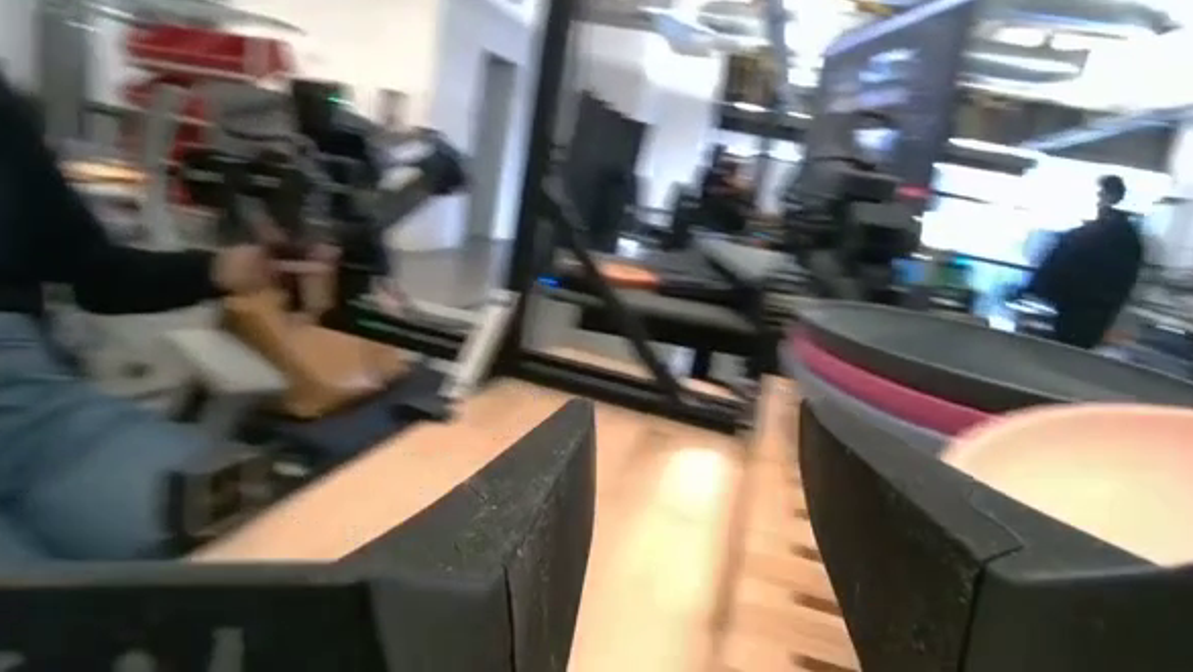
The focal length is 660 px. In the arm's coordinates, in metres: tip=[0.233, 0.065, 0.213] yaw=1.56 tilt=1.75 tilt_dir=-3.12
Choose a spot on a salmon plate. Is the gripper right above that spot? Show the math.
Salmon plate: at (1147, 467)
Spot straight below the gripper: below the picture
Gap right in the picture: about 0.153 m
Gap up in the picture: about 0.086 m
Picture right, in the arm's axes = (cos(yaw), sin(yaw)) = (cos(1.56), sin(1.56)) = (0.011, 1.000)
Picture up, in the arm's axes = (-sin(yaw), cos(yaw)) = (-1.000, 0.011)
Move = gap right * picture right + gap up * picture up = 0.153 * (0.011, 1.000) + 0.086 * (-1.000, 0.011) = (-0.084, 0.154) m
New position = tip + move = (0.233, 0.065) + (-0.084, 0.154) = (0.149, 0.219) m
Distance to move = sqrt((-0.084)^2 + 0.154^2) = 0.175 m
Lined up (within 0.02 m)? 0.175 >= 0.02, so no
